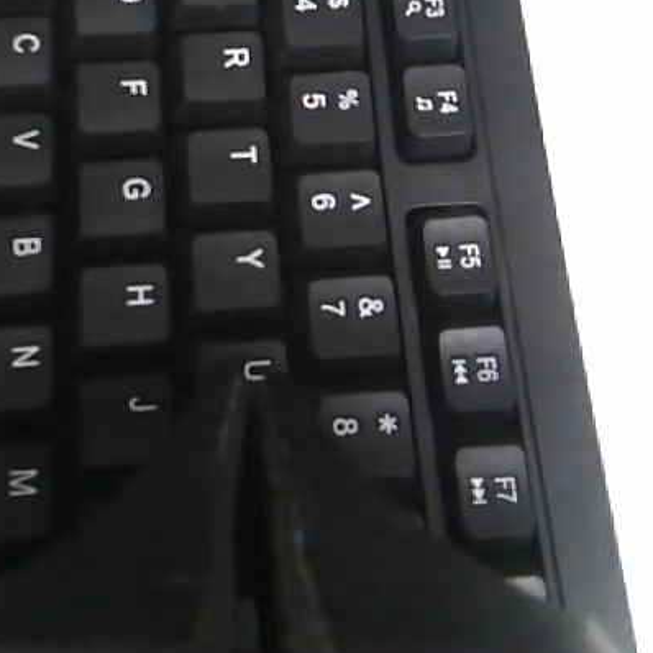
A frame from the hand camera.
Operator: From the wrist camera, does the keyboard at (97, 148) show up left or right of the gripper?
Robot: left
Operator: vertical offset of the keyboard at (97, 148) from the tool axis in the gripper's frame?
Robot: up 0.040 metres
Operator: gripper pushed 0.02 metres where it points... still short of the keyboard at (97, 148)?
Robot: yes
